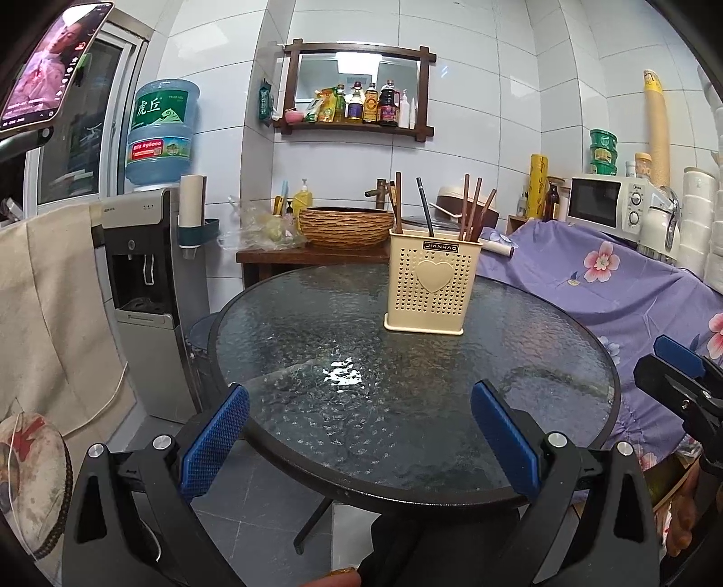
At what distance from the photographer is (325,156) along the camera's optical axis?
4.004 feet

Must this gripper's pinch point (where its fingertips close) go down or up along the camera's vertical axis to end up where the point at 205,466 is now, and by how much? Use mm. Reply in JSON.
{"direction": "down", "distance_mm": 18}

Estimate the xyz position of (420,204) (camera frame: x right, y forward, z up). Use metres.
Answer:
(0.302, 1.326, 0.504)

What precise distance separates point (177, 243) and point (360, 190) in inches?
34.89

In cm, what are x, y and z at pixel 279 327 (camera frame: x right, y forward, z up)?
(-13.3, 43.8, -3.9)

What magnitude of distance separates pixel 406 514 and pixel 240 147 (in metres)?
1.104

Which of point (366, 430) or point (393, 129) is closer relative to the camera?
point (366, 430)

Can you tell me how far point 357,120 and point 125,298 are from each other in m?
1.239

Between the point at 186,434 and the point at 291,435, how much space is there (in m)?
0.184

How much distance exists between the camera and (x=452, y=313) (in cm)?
42.8

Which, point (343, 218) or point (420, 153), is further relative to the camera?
point (420, 153)

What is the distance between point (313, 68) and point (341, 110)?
0.347 m

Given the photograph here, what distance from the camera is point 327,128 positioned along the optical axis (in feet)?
3.682

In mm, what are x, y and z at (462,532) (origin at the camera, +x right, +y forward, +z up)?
(111, 211, -251)

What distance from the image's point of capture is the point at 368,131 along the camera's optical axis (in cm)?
117.1

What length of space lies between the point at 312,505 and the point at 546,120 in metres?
2.155

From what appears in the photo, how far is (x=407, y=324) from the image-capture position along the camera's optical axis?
0.444 meters

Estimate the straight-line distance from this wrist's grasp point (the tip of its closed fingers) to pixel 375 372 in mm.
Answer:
218

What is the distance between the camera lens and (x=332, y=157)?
48.16 inches

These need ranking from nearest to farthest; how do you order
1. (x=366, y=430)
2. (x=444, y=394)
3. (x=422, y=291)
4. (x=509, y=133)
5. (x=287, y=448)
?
(x=287, y=448)
(x=366, y=430)
(x=444, y=394)
(x=422, y=291)
(x=509, y=133)

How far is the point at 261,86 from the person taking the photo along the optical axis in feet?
2.719

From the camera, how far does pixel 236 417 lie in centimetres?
9.5

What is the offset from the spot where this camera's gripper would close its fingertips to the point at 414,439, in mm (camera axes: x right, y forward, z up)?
(51, 109, -95)

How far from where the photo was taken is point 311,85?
3.522ft

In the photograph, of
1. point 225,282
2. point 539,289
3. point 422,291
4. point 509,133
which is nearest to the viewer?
point 422,291

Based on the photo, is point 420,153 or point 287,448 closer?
point 287,448

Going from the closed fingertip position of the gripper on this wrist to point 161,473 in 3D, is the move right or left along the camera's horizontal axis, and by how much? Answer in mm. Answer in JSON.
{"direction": "left", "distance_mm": 55}
